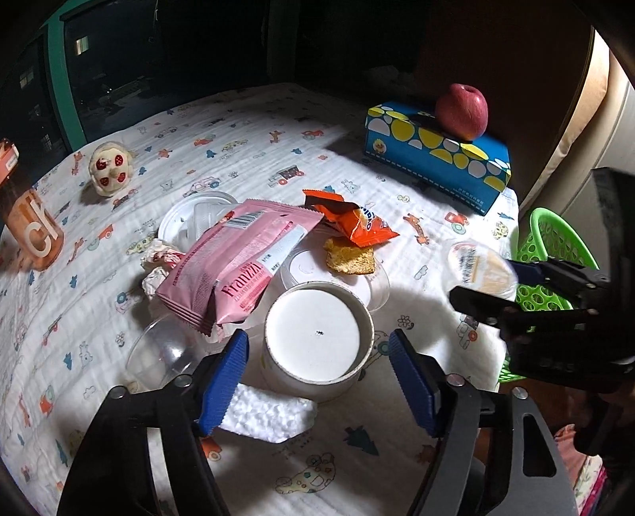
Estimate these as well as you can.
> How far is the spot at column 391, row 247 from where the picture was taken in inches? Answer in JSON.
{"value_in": 10.0}
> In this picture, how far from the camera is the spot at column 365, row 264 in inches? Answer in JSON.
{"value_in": 8.4}
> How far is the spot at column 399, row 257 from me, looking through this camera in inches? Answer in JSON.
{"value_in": 9.8}
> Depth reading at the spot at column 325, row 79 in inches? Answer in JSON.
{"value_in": 22.4}
